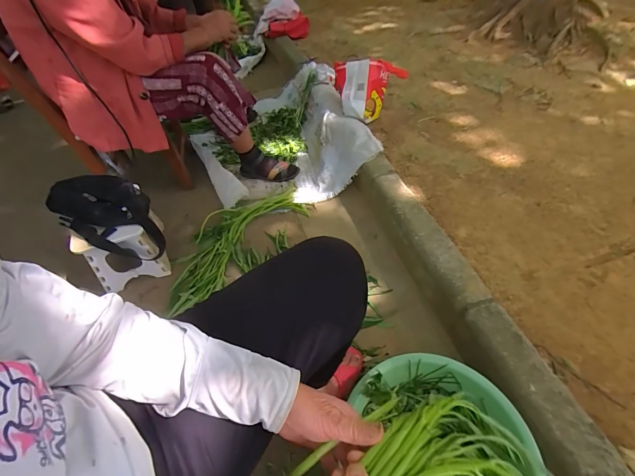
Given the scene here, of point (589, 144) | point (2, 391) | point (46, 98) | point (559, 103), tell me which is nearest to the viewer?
point (2, 391)

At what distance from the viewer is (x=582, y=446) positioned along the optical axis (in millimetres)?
543

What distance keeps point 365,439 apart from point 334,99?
1.27m

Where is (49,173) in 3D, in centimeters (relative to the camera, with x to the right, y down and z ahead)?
(-123.4, -29.7, 145.9)

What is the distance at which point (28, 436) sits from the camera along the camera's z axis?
0.20m

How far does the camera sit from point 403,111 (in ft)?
4.50

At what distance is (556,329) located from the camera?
74.1cm

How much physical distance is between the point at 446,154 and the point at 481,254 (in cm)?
46.7

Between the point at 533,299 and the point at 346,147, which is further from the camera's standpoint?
the point at 346,147

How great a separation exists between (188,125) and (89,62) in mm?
644

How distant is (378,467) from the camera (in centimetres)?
31.0

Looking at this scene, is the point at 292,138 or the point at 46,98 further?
the point at 292,138

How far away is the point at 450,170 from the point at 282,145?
27.05 inches

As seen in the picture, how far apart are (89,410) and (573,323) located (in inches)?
36.83

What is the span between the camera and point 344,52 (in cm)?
184.0

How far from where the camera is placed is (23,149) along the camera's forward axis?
60.42 inches

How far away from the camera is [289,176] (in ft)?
4.02

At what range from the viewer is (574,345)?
71.7 centimetres

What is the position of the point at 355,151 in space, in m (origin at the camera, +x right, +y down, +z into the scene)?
(0.133, -0.306, 1.115)

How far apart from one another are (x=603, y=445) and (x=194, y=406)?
26.69 inches

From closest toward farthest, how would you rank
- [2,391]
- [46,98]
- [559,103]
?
[2,391] < [46,98] < [559,103]

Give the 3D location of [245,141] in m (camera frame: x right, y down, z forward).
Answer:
(-0.250, -0.336, 1.106)

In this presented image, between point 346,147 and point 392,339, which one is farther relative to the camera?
point 346,147
